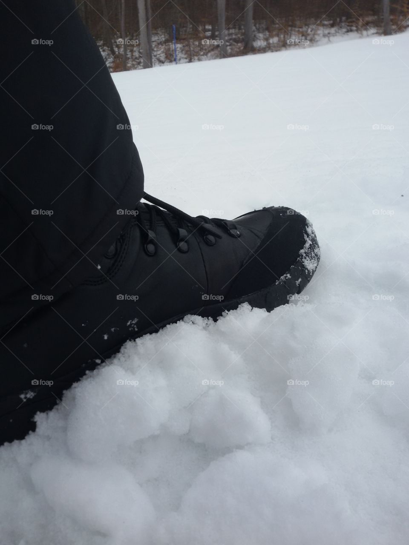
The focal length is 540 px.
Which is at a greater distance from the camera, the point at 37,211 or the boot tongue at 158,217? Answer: The more distant is the boot tongue at 158,217.
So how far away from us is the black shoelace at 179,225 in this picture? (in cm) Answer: The camera is 50.5 centimeters from the black shoelace at 179,225.
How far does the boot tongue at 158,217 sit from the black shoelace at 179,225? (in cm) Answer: The distance is about 2.1 centimeters.
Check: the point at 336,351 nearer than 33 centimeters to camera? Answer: no
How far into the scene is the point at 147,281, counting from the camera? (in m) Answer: About 0.462 meters from the camera.
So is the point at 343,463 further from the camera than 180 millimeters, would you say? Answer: yes
